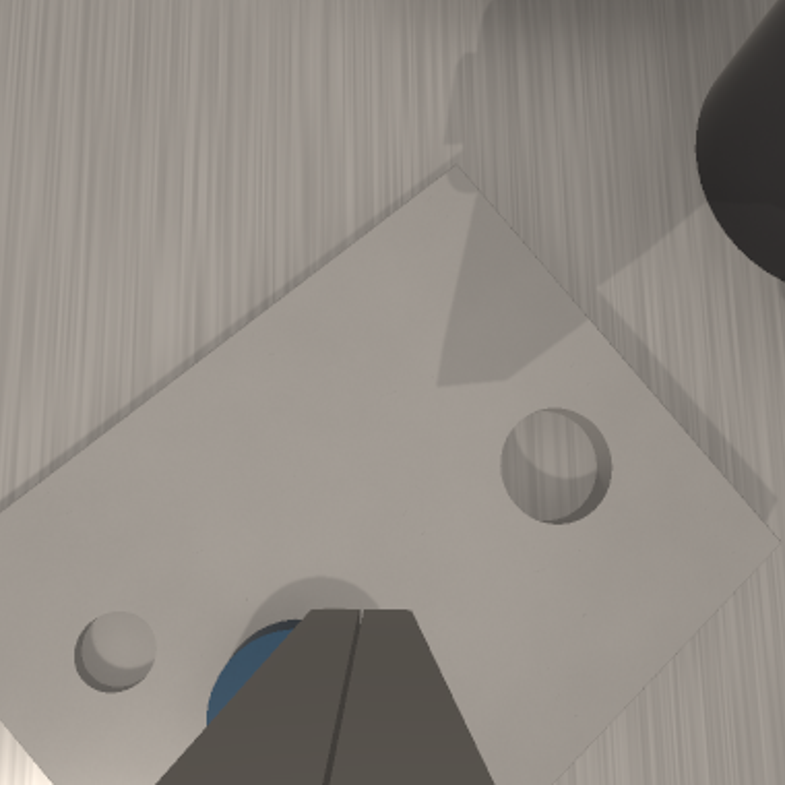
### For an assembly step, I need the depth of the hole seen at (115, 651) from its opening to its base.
roughly 4 mm

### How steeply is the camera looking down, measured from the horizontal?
roughly 82 deg

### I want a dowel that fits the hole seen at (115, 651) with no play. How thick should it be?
roughly 17 mm

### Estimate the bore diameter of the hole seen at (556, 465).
roughly 29 mm

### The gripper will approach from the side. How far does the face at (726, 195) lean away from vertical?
roughly 5 deg

